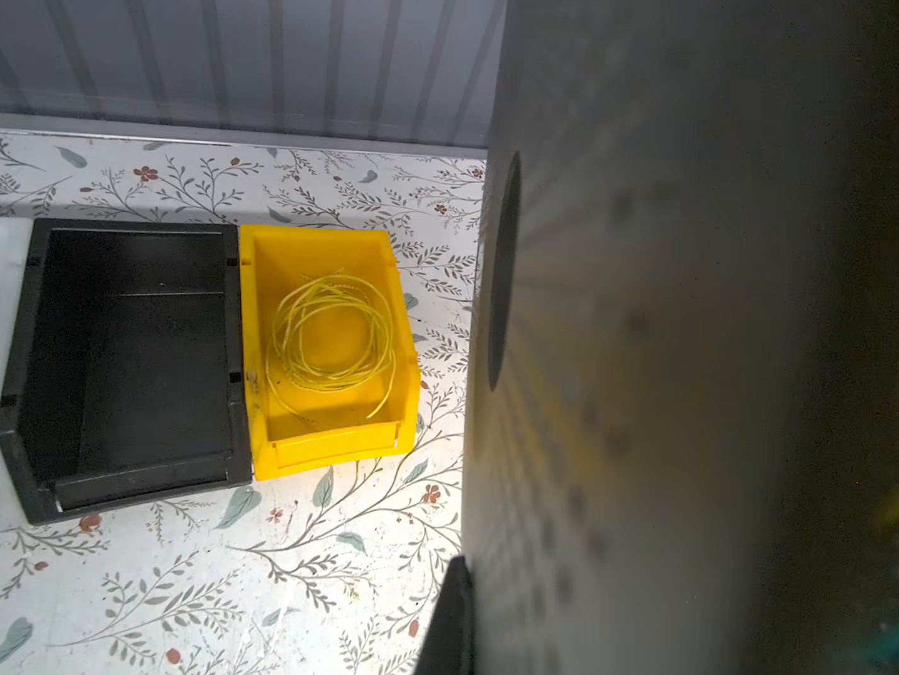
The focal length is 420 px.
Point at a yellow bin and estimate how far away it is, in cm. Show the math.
Position in the image: (334, 434)
Edge pixels: (320, 229), (338, 462)
Size in pixels = √((338 − 320)² + (462 − 229)²) = 234 px
Real size ≈ 18.1 cm
Distance = focal length × real size ÷ size in pixels = 420 × 18.1 ÷ 234 = 32.5 cm
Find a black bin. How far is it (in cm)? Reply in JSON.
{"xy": [120, 416], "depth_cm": 31.6}
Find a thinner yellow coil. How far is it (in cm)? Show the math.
Position in the image: (338, 290)
Edge pixels: (329, 392), (331, 274)
Size in pixels = √((331 − 329)² + (392 − 274)²) = 118 px
Real size ≈ 9.7 cm
Distance = focal length × real size ÷ size in pixels = 420 × 9.7 ÷ 118 = 34.5 cm
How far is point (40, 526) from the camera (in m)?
0.279
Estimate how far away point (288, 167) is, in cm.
47.4
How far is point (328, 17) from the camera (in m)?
0.428
